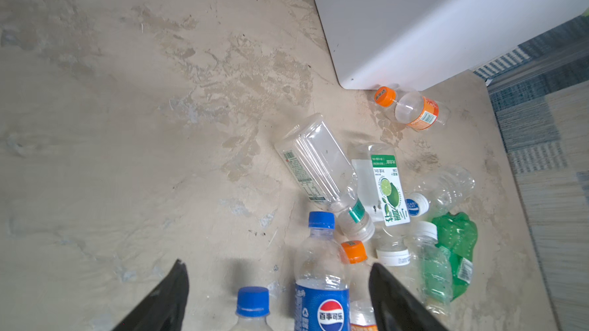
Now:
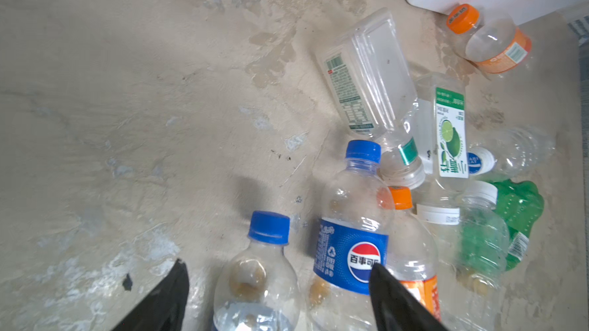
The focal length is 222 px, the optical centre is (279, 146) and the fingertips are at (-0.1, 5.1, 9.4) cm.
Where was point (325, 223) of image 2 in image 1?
[298, 287]
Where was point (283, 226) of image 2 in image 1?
[264, 299]
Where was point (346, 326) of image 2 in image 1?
out of view
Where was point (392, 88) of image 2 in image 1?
[333, 169]
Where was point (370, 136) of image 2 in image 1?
[325, 204]
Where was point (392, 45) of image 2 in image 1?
[328, 139]
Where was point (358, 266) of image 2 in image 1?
[327, 321]
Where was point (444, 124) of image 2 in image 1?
[382, 182]
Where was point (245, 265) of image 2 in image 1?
out of view
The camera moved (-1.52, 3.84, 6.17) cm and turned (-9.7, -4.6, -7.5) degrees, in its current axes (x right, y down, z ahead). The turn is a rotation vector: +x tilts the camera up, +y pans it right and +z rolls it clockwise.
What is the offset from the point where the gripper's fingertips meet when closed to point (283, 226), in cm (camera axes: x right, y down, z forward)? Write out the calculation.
Match in image 1: (264, 299)
Lens distortion: small, but non-square pixels can throw off triangulation
Estimated depth ≈ 16.4 cm
Right of the camera ≈ 0.4 cm
Down from the camera ≈ 5.5 cm
From the fingertips = (right, down, depth) − fingertips = (0.4, 5.5, 16.4) − (-0.1, 5.1, 9.4) = (0.5, 0.4, 7.0) cm
If I closed now, would that point be between the fingertips? no
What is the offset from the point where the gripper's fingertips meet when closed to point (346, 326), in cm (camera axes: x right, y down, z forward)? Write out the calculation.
Match in image 1: out of view, so can't triangulate
Estimated depth ≈ 16.3 cm
Right of the camera ≈ 5.0 cm
Down from the camera ≈ 12.4 cm
From the fingertips = (right, down, depth) − fingertips = (5.0, 12.4, 16.3) − (-0.1, 5.1, 9.4) = (5.1, 7.3, 6.9) cm
If I closed now, would that point be between the fingertips? no
